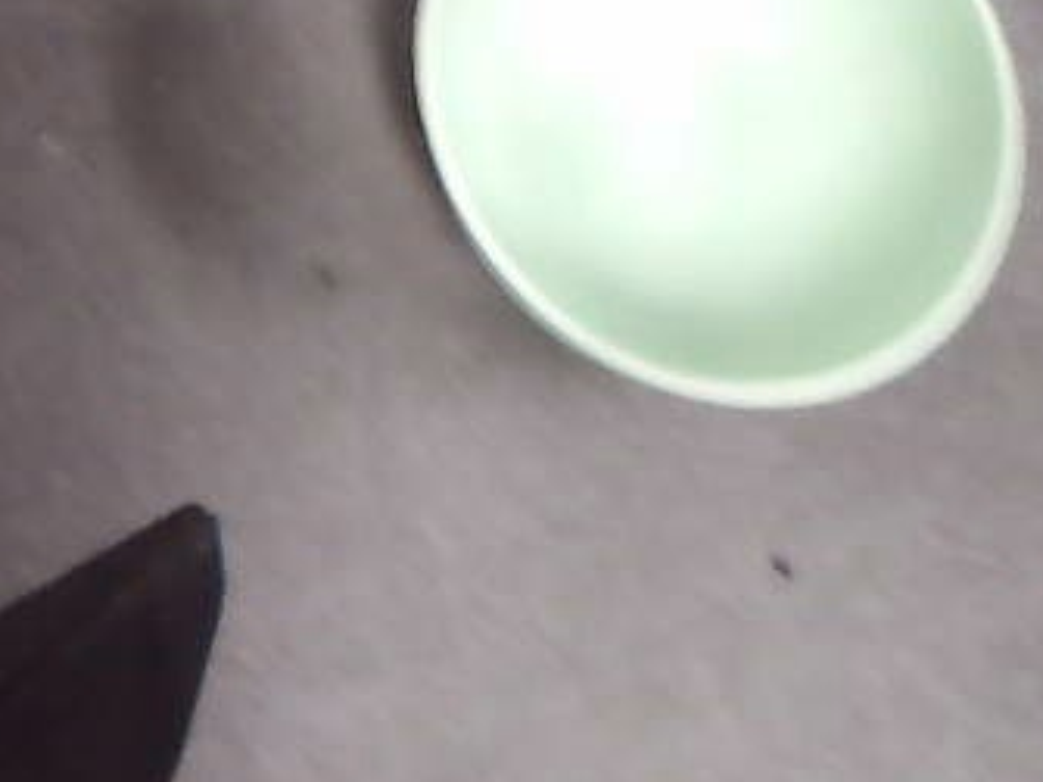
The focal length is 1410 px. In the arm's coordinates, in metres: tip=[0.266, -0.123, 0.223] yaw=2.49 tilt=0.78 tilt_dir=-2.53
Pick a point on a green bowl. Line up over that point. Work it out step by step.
Green bowl: pixel (717, 95)
Where the gripper would land: (451, 675)
Error right in the image ~ 0.056 m
Error up in the image ~ 0.138 m
Image right, in the arm's axes = (cos(yaw), sin(yaw)) = (cos(2.49), sin(2.49)) = (-0.795, 0.606)
Image up, in the arm's axes = (-sin(yaw), cos(yaw)) = (-0.606, -0.795)
Move = error right * image right + error up * image up = 0.056 * (-0.795, 0.606) + 0.138 * (-0.606, -0.795) = (-0.128, -0.076) m
New position = tip + move = (0.266, -0.123) + (-0.128, -0.076) = (0.138, -0.199) m
Distance to move = sqrt((-0.128)**2 + (-0.076)**2) = 0.149 m
Already lined up (within 0.02 m)? 0.149 >= 0.02, so no
